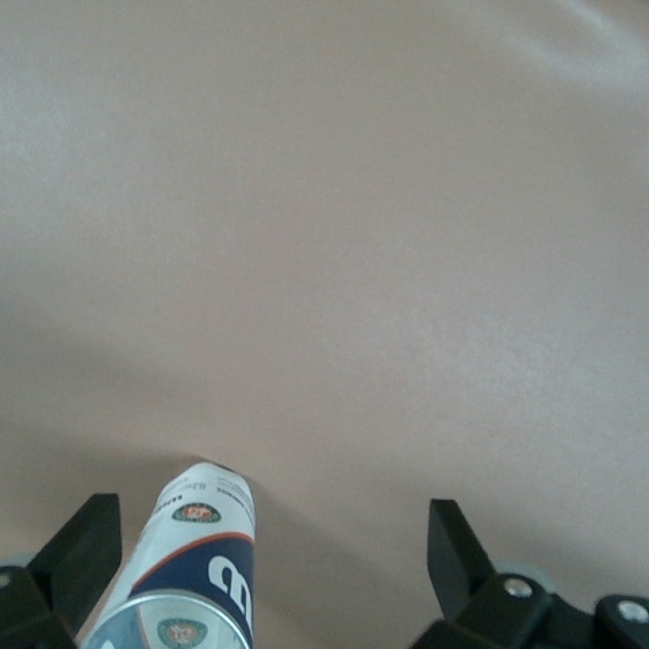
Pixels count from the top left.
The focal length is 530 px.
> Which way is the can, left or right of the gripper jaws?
Left
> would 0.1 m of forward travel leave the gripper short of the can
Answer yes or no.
No
